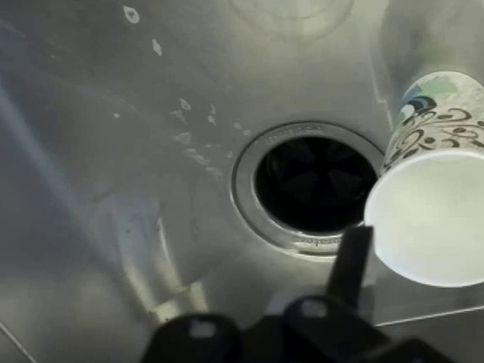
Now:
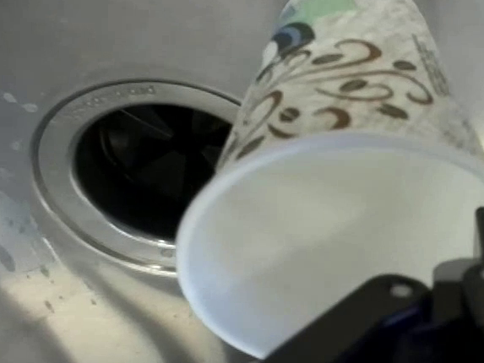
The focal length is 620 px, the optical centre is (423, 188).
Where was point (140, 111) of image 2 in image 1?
[301, 143]
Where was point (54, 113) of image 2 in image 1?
[259, 137]
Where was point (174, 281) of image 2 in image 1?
[297, 260]
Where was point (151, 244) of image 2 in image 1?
[287, 232]
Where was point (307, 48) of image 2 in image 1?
[433, 110]
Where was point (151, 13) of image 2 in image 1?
[333, 83]
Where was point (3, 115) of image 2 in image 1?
[229, 136]
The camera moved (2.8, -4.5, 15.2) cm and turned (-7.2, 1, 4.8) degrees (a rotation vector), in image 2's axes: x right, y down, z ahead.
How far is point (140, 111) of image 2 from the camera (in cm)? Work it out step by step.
Match in image 1: (301, 143)
Lens distortion: small
Corrected for the turn = (301, 143) rotated by (7.2, -1, -4.8) degrees = (281, 74)
Shift in x = 281 - 140 = 141 px
Pixels from centre = 281 - 423 = -142 px
Depth = (focal length · move right - pixels from centre · move ahead) / shift = (620 · 2.8 - (-142) · 15.2) / 141 = (1736 - (-2158.4)) / 141 = 3894.4 / 141 = 27.6 cm
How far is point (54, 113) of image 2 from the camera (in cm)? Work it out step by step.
Match in image 1: (259, 137)
Lens distortion: small
Corrected for the turn = (259, 137) rotated by (7.2, -1, -4.8) degrees = (237, 72)
Shift in x = 237 - 54 = 183 px
Pixels from centre = 237 - 423 = -186 px
Depth = (focal length · move right - pixels from centre · move ahead) / shift = (620 · 2.8 - (-186) · 15.2) / 183 = (1736 - (-2827.2)) / 183 = 4563.2 / 183 = 24.9 cm
